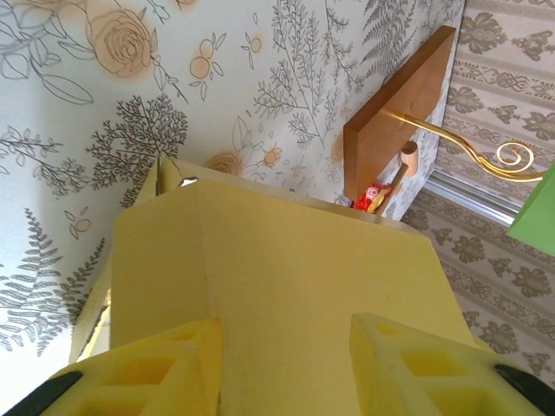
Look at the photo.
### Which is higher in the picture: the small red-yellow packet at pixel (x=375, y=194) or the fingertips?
the small red-yellow packet at pixel (x=375, y=194)

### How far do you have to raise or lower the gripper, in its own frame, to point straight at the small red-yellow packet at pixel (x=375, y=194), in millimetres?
down 114 millimetres

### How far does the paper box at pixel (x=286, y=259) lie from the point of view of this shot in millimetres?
137 millimetres

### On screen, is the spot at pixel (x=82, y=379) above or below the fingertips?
below

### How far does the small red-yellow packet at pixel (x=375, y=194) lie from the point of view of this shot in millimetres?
465 millimetres

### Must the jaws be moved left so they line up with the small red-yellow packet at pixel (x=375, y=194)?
no

